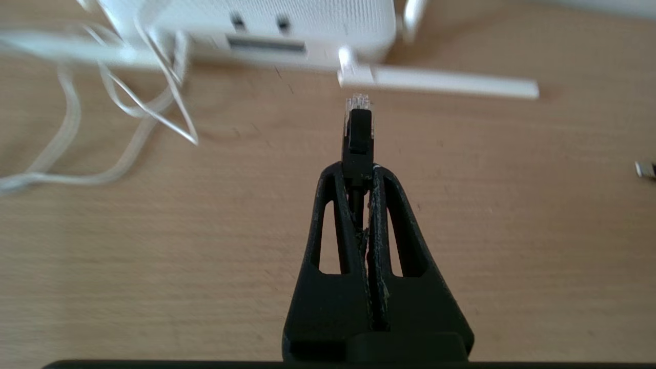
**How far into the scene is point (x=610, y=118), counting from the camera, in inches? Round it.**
13 inches

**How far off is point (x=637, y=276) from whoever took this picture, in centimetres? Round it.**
26 centimetres

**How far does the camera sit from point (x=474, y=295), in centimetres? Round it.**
23 centimetres

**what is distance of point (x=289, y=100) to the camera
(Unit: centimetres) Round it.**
25 centimetres

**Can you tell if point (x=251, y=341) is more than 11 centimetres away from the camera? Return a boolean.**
True

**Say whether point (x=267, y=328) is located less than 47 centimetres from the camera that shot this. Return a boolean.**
True

